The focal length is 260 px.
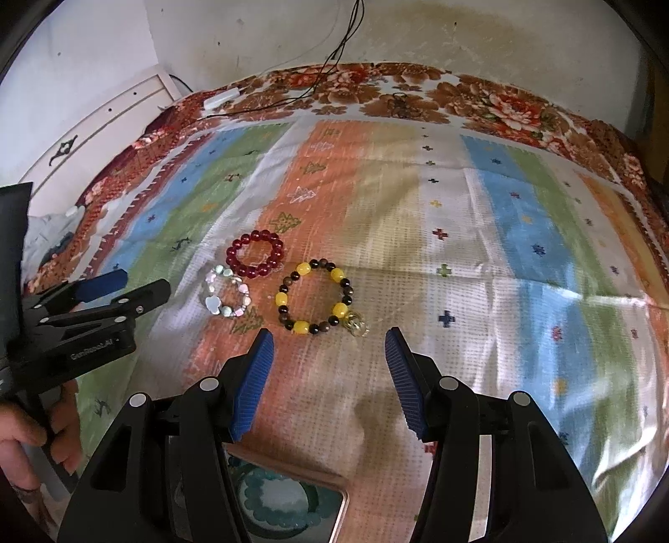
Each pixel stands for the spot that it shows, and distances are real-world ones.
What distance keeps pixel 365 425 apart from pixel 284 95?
84.5 centimetres

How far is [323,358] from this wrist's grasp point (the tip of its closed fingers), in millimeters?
93

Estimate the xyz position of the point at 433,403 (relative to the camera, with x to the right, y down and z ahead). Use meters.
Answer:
(0.032, 0.042, 0.071)

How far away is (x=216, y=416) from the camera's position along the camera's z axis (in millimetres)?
64

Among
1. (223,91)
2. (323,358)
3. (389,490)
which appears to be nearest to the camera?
(389,490)

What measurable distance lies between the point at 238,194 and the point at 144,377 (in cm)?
29.5

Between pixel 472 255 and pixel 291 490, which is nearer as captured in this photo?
pixel 291 490

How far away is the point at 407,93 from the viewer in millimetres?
584

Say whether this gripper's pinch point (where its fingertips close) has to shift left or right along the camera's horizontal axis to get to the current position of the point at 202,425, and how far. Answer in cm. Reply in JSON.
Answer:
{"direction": "left", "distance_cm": 3.8}

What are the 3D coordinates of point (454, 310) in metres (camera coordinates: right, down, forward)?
(0.115, 0.035, 0.223)

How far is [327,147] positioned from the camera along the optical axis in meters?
0.433

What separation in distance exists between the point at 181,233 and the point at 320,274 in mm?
229

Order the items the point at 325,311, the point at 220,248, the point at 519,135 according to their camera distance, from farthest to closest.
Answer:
1. the point at 519,135
2. the point at 220,248
3. the point at 325,311

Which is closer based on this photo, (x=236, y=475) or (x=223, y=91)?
(x=236, y=475)

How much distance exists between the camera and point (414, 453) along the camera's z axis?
154mm

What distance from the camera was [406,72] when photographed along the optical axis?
24.01 inches

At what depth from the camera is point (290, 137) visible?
475 millimetres

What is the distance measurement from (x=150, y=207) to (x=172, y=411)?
48.1 cm

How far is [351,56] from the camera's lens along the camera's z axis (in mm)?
651

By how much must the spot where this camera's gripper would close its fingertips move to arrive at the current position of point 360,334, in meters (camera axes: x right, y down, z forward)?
(0.023, 0.018, 0.095)

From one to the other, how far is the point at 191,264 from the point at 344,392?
238 millimetres

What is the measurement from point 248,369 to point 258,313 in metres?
0.167

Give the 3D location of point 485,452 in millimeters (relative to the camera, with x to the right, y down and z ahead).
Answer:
(122, 144, 142)

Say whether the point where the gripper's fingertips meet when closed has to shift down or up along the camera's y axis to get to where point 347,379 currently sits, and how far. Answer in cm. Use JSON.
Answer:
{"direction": "down", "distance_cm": 5.2}

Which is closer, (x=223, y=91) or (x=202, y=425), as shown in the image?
(x=202, y=425)

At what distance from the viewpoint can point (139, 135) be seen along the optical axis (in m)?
0.681

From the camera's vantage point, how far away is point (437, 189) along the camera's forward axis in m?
0.336
